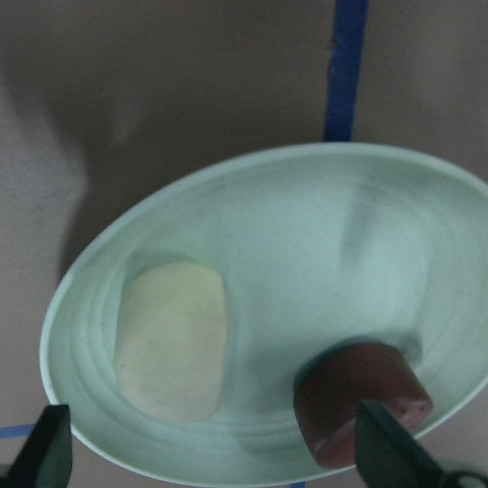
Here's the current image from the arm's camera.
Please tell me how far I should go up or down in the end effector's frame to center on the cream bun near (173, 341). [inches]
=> The gripper should go 0.9 inches up.
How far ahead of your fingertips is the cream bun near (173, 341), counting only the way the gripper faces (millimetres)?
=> 9 millimetres more.
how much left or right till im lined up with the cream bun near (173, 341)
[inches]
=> Roughly 0.5 inches to the left.
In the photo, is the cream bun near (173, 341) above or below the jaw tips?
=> In the photo, the cream bun near (173, 341) is above the jaw tips.
